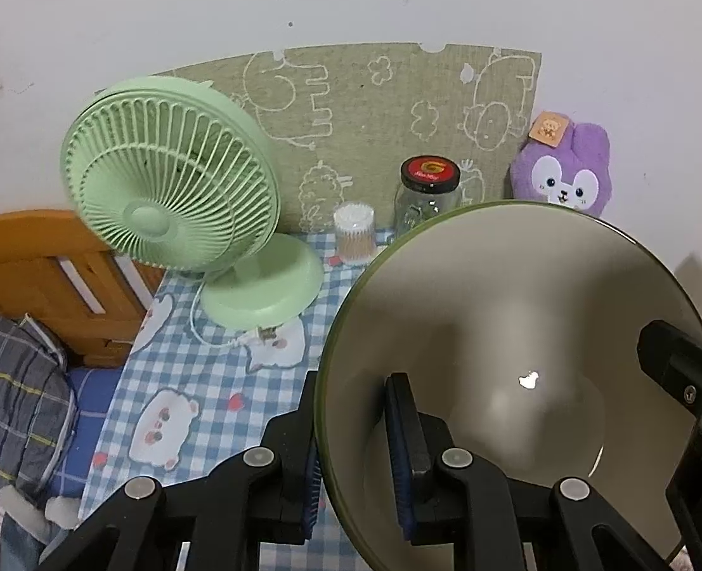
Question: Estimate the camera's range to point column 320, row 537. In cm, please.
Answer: around 30.2 centimeters

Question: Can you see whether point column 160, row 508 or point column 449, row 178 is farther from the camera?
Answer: point column 449, row 178

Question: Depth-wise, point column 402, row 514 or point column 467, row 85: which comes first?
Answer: point column 402, row 514

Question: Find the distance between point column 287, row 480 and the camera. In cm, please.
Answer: around 7.4 centimeters

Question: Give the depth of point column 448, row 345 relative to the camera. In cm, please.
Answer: around 13.6 centimeters

